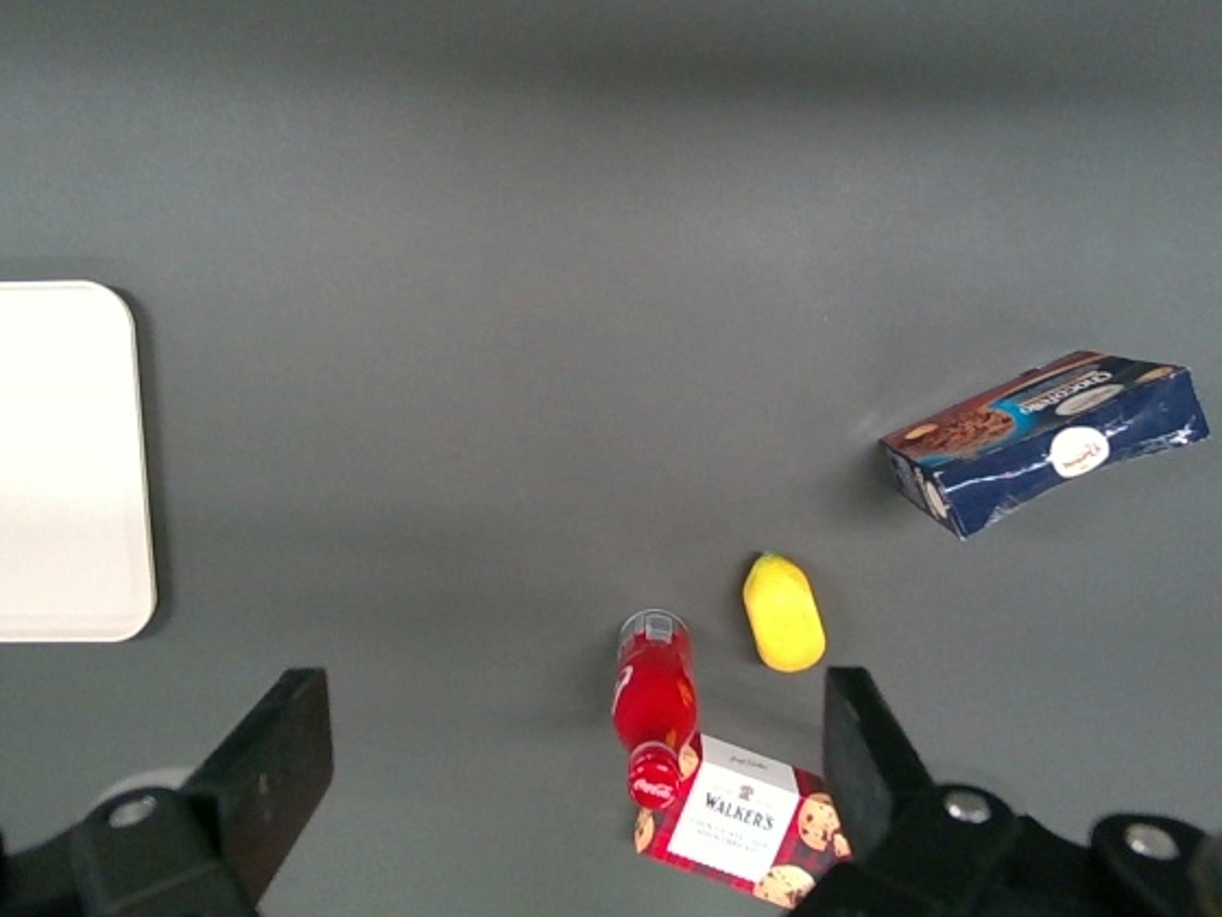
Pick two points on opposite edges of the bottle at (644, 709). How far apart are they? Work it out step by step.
Actual size ~ 5.0 cm
Endpoints: (612, 709), (695, 709)
Size in the image = 695 - 612 = 83 px
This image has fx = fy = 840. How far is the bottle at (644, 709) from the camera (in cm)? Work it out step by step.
Distance from the camera = focal length * actual size / size in the image = 840 * 5.0 / 83 = 50.6 cm
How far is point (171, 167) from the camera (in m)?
0.59
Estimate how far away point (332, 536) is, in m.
0.61
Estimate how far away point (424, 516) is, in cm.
61.2
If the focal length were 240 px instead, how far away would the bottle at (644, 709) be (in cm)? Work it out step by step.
Distance from the camera = focal length * actual size / size in the image = 240 * 5.0 / 83 = 14.5 cm
